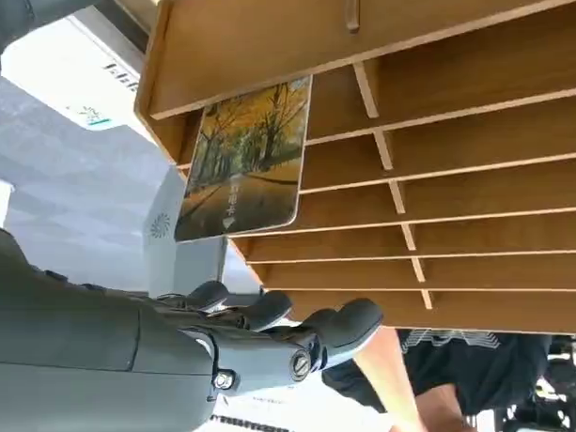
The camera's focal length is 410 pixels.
camera depth of the surface at (493, 159) (mm): 152
measured depth of the surface at (415, 259) (mm): 206
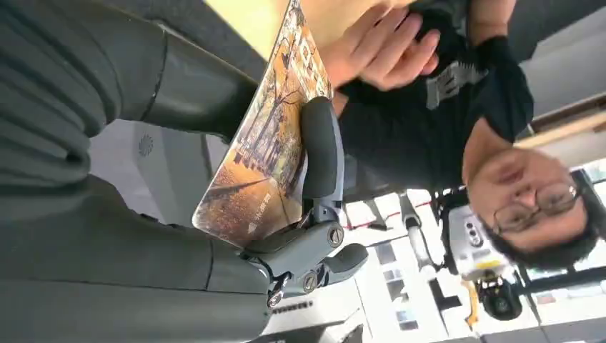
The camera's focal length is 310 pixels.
camera depth of the surface at (424, 266) (mm): 1704
measured depth of the surface at (485, 268) (mm): 1532
